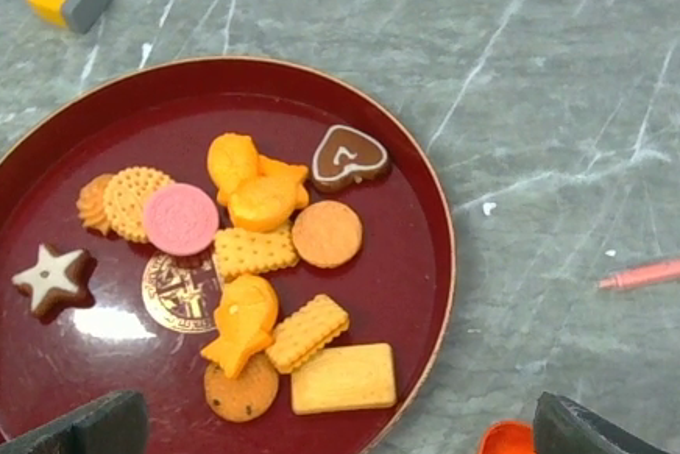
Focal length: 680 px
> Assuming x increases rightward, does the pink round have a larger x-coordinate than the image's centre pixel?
No
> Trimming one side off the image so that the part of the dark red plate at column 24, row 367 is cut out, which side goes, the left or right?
Left
